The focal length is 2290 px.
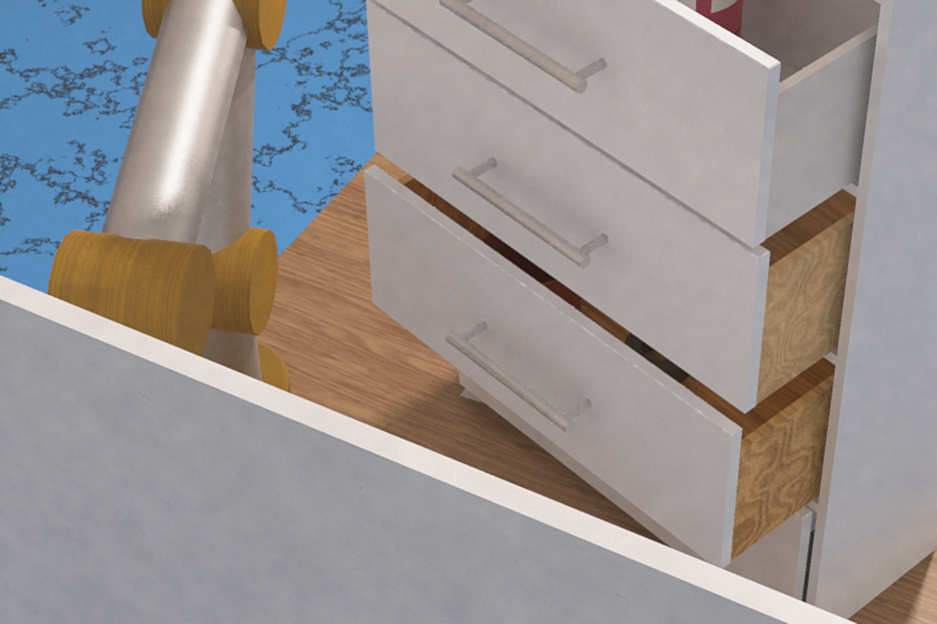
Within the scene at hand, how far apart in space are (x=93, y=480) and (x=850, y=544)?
64.8 centimetres

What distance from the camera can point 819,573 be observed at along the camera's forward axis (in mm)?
1926

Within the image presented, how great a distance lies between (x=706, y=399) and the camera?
6.449 feet

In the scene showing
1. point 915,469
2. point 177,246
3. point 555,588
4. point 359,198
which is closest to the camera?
point 555,588

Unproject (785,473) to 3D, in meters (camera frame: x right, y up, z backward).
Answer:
(0.252, -0.128, -1.821)

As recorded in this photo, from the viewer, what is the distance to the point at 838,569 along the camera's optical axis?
195.0 centimetres

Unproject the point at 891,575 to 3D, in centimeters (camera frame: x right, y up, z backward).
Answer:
(37.6, -23.5, -203.7)

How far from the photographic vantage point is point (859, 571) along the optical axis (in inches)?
78.07

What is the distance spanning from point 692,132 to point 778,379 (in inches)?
9.47

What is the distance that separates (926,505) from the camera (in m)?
2.010

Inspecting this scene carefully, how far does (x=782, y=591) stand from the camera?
196.1cm

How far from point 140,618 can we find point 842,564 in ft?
1.952

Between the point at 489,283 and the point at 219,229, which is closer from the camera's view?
the point at 489,283

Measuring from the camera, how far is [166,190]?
182.3 cm

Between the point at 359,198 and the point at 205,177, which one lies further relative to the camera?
the point at 359,198

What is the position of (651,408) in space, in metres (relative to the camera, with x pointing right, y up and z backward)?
(0.143, -0.075, -1.788)

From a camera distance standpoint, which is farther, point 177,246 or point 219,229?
point 219,229

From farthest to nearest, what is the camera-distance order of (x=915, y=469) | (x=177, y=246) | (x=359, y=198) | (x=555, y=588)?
1. (x=359, y=198)
2. (x=915, y=469)
3. (x=177, y=246)
4. (x=555, y=588)

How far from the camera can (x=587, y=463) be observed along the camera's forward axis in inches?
75.07

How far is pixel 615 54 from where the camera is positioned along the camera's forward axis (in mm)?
1612

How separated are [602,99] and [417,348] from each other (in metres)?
0.676

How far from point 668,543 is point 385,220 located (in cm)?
39.5

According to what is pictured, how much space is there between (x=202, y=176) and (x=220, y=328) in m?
0.265
